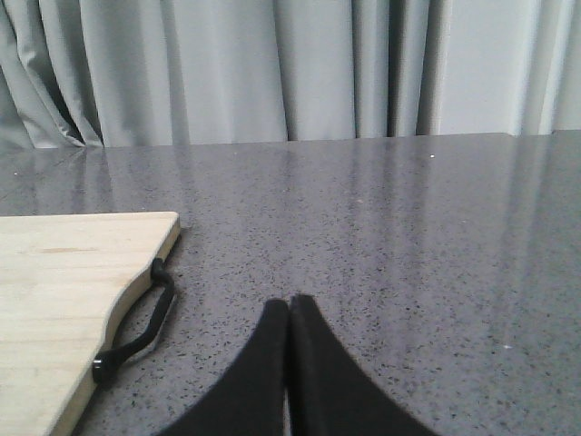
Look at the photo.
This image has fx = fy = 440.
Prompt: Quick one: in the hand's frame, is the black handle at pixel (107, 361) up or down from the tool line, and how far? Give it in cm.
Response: Down by 8.3 cm

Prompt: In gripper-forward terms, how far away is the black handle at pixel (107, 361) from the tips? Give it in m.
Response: 0.090 m

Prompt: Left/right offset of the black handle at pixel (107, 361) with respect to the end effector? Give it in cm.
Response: Left by 9.5 cm

